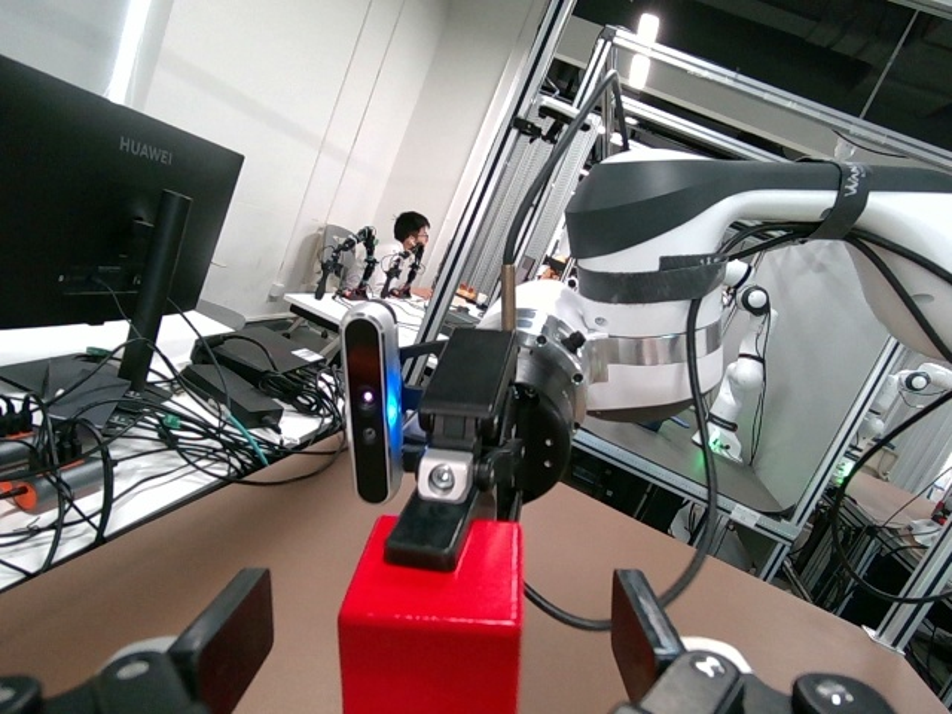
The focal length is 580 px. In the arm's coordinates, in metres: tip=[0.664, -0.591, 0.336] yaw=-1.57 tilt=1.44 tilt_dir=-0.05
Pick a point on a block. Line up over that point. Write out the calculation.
Block: at (432, 632)
Going straight down, the gripper lands at: (418, 639)
Error right in the image: about 0.004 m
Error up in the image: about 0.002 m
Image right, in the arm's axes = (cos(yaw), sin(yaw)) = (cos(-1.57), sin(-1.57)) = (0.001, -1.000)
Image up, in the arm's axes = (-sin(yaw), cos(yaw)) = (1.000, 0.001)
Move = error right * image right + error up * image up = 0.004 * (0.001, -1.000) + 0.002 * (1.000, 0.001) = (0.002, -0.004) m
New position = tip + move = (0.664, -0.591) + (0.002, -0.004) = (0.666, -0.595) m
Distance to move = sqrt(0.002^2 + (-0.004)^2) = 0.004 m
Lined up before the move (within 0.02 m)? 0.004 < 0.02, so yes
